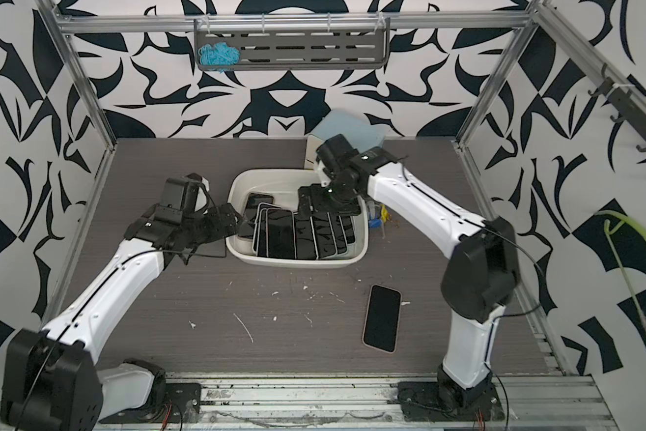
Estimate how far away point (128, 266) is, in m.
0.522
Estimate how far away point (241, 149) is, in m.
1.248
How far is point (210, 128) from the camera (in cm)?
122.9
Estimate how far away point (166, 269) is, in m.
0.592
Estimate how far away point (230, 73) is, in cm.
108.4
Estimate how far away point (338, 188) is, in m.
0.733
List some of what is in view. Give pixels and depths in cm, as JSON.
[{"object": "blue crumpled cloth", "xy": [220, 56], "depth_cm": 92.2}, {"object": "phone dark lying in basin", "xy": [246, 220], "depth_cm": 100.9}, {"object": "phone cream case in basin", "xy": [279, 245], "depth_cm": 93.4}, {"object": "phone pale blue case", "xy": [328, 242], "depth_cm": 95.2}]
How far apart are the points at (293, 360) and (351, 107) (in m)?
0.746
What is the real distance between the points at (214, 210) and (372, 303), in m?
0.439
